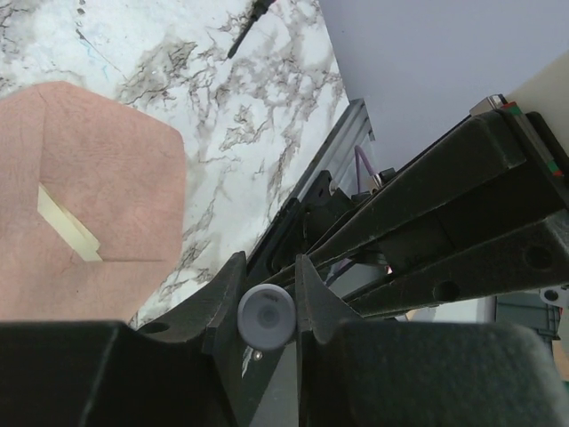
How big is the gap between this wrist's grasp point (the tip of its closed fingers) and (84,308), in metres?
0.167

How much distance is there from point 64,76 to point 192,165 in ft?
0.396

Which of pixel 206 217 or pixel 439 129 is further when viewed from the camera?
pixel 439 129

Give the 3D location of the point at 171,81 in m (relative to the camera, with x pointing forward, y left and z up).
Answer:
(0.304, 0.102, 0.120)

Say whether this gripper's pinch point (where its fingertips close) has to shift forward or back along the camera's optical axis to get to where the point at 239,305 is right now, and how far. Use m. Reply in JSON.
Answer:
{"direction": "back", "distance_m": 0.061}

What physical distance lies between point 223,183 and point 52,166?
161mm

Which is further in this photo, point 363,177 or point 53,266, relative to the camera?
point 363,177

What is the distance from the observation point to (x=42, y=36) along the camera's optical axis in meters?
0.221

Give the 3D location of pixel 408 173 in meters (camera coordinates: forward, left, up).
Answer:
(0.134, -0.047, 0.017)

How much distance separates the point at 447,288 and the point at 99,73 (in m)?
0.266

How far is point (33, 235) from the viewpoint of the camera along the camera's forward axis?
0.697 feet

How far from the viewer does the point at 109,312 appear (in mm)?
255

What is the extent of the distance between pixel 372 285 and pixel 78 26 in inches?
10.20

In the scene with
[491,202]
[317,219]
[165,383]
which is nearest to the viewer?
[165,383]

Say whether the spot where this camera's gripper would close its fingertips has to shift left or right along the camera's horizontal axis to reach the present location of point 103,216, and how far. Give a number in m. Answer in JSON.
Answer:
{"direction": "left", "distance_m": 0.127}

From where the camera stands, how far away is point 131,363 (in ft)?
0.106

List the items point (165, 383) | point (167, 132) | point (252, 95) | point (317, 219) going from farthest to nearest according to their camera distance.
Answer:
point (317, 219)
point (252, 95)
point (167, 132)
point (165, 383)

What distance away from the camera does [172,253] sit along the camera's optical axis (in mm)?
304

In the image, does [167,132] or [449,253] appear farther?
[167,132]

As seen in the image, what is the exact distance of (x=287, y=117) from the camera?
0.461m

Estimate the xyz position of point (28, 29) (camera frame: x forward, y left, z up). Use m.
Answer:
(0.214, 0.161, 0.117)

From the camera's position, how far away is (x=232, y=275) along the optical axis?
0.113m

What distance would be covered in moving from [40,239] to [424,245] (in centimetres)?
22.3

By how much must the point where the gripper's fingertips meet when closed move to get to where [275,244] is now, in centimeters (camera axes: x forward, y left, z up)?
(28.5, 0.9, -1.4)

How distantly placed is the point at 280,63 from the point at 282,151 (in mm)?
113

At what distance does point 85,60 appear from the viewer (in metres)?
0.243

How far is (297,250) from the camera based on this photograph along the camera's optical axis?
46.5 centimetres
